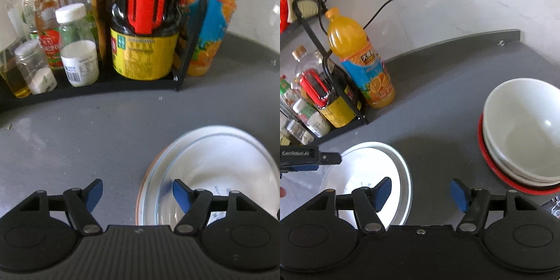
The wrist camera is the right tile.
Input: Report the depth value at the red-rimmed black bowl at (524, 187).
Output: The camera is 147mm from the red-rimmed black bowl at (524, 187).
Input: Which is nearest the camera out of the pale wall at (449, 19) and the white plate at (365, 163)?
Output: The white plate is closer.
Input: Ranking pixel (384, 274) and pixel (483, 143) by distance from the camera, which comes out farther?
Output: It's pixel (483, 143).
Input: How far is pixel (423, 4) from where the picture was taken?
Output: The depth is 346mm.
